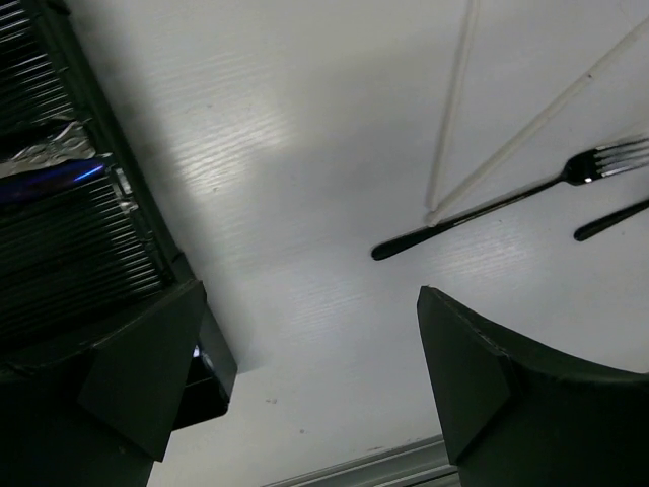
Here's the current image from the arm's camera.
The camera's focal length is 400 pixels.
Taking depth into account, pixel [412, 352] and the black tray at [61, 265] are twenty-seven centimetres apart.
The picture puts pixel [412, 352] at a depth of thirty-two centimetres.
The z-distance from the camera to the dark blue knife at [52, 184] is twenty-six centimetres.
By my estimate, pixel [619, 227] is thirty centimetres from the camera.
